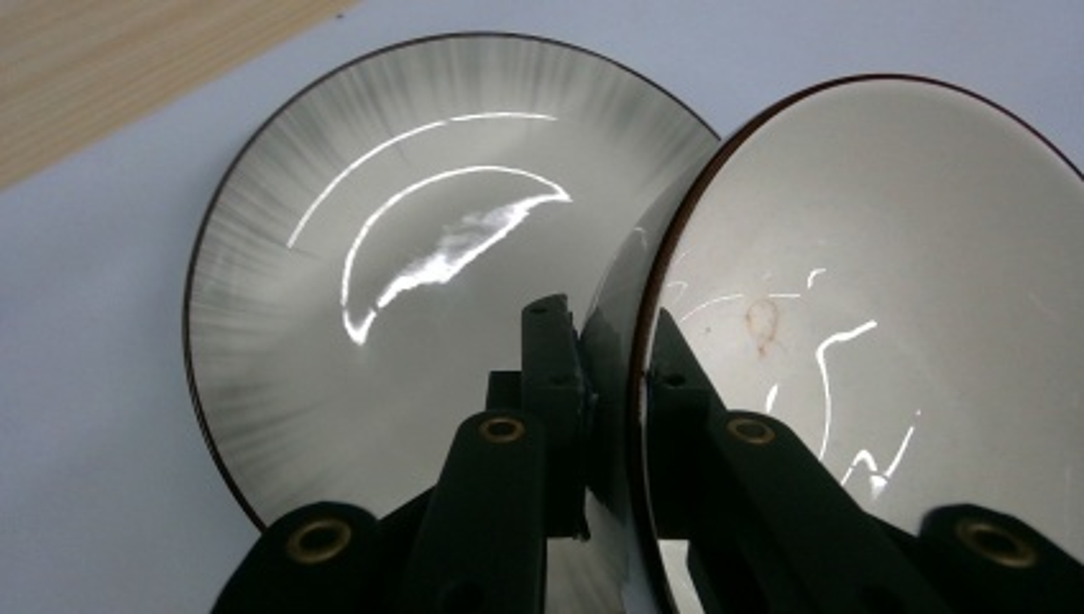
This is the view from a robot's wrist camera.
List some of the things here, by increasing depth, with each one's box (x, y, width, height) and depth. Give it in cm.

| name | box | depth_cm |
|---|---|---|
| white ceramic plate | [657, 77, 427, 481] | 15.5 |
| white ceramic plate | [187, 36, 531, 488] | 17.7 |

